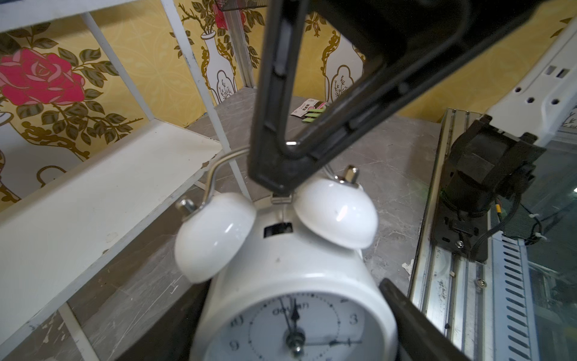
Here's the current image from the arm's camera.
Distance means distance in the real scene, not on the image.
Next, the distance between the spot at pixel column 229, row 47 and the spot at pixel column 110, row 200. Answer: 73.1 centimeters
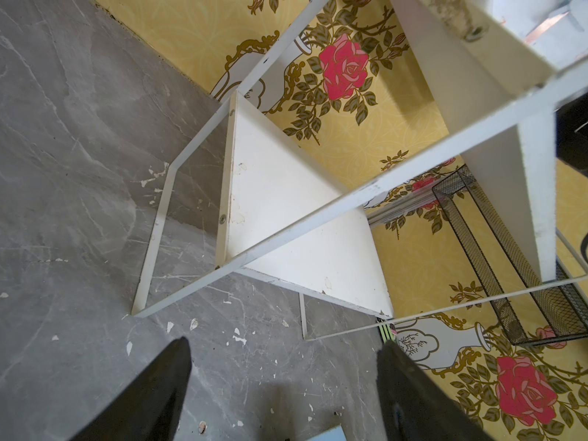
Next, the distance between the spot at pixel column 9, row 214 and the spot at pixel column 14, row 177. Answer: 3.6 centimeters
